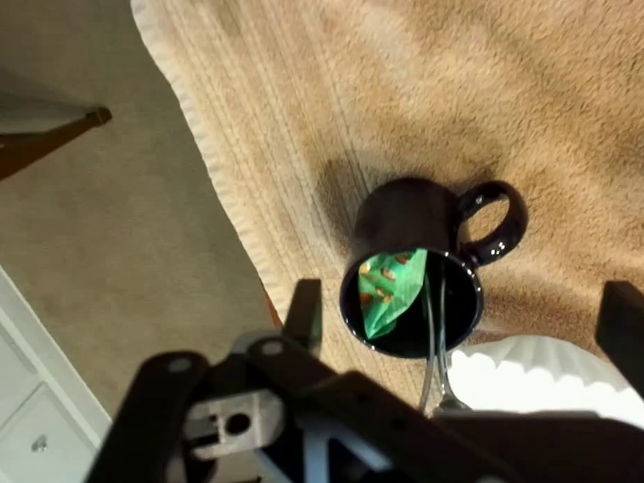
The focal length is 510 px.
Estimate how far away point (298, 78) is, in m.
0.334
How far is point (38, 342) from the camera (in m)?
1.537
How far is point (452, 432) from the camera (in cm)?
8.0
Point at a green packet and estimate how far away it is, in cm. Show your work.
Position in the image: (390, 273)
Opposite edges: (360, 299), (420, 290)
Span in pixels = √((420 − 360)² + (299 − 290)²) = 61 px
Actual span ≈ 3.7 cm
Depth = focal length × actual span ÷ span in pixels = 510 × 3.7 ÷ 61 = 30.9 cm
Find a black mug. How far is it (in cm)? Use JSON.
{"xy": [412, 212], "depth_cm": 31.7}
